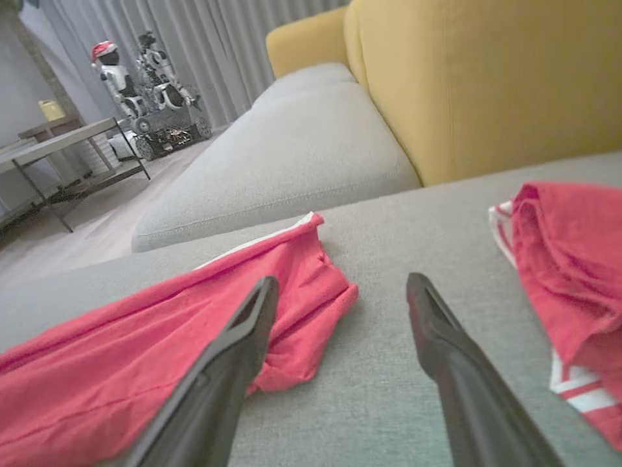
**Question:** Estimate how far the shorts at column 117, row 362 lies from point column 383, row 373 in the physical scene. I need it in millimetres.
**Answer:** 164 mm

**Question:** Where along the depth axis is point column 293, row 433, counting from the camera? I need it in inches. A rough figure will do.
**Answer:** 6 in

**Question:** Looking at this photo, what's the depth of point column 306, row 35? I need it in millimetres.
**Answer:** 2518 mm

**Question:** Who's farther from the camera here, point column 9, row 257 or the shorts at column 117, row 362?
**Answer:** Point column 9, row 257

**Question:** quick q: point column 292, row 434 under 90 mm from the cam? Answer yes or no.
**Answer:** No

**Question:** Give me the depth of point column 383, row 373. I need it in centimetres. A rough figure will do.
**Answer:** 17 cm

